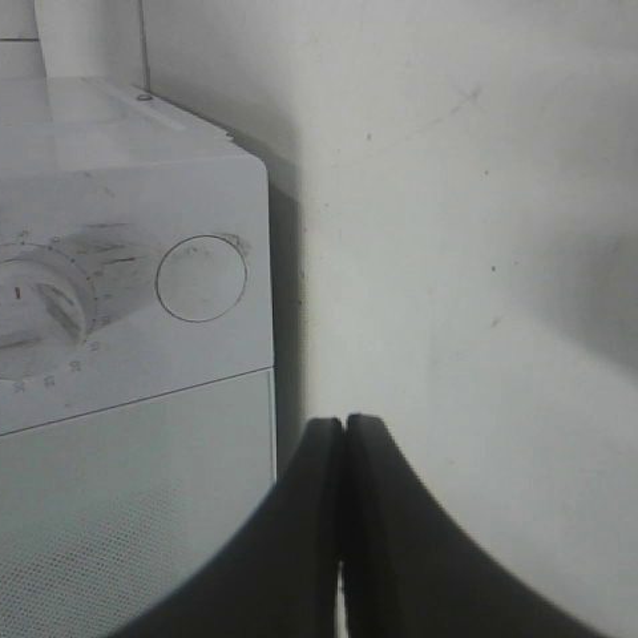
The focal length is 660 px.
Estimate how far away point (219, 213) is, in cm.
24.9
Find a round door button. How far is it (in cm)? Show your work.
Location: (201, 279)
Opposite edges: (157, 278), (246, 278)
Size in pixels = 246 - 157 = 89 px
True size ~ 3.5 cm
Distance = focal length * true size / size in pixels = 660 * 3.5 / 89 = 26.0 cm
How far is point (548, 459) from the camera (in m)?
0.17
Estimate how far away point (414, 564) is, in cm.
7.3
